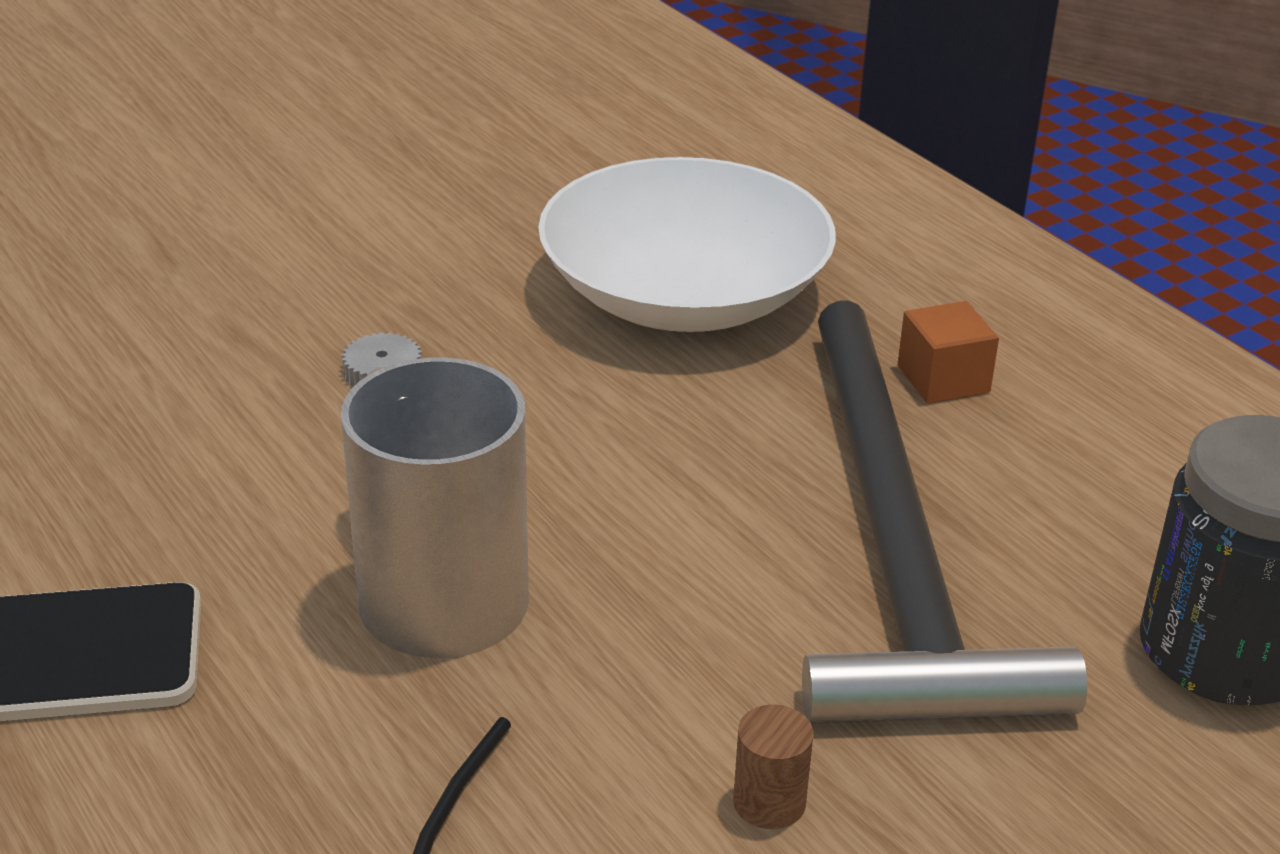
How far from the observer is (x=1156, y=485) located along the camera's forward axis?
2.876 ft

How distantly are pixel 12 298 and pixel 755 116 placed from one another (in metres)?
0.467

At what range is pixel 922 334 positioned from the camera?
0.915 m

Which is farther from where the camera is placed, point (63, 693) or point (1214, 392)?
point (1214, 392)

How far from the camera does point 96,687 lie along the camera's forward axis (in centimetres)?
74.2

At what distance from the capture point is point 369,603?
771mm

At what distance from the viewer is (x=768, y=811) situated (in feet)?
2.279

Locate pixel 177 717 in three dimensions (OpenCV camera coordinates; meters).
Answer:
(-0.185, 0.116, 0.741)

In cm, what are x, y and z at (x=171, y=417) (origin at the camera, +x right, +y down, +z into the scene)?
(-22.8, -0.5, 90.4)

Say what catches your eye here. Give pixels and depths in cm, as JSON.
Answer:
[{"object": "cube", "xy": [947, 351], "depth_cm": 90.9}, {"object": "mug", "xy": [438, 512], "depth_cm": 72.6}]

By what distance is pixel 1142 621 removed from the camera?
30.73 inches

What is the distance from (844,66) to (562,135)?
218.6 centimetres

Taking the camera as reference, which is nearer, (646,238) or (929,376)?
(929,376)

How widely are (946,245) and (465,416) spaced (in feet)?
1.242

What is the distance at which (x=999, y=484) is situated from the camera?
2.870ft

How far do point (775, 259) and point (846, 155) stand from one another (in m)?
0.153

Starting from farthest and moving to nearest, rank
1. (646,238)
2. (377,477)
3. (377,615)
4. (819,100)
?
(819,100) > (646,238) > (377,615) > (377,477)

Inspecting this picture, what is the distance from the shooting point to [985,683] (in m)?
0.734
